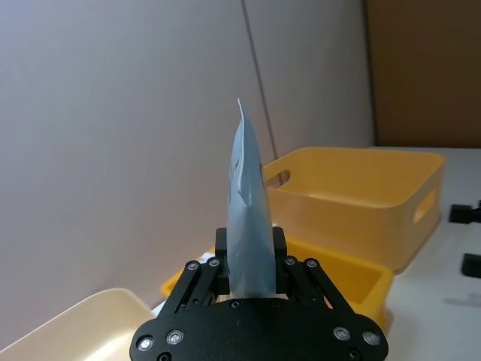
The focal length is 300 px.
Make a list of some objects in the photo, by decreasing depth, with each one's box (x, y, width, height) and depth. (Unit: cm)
- yellow plastic tray: [264, 147, 180, 125]; 38.0 cm
- yellow plastic tray: [161, 237, 232, 93]; 35.5 cm

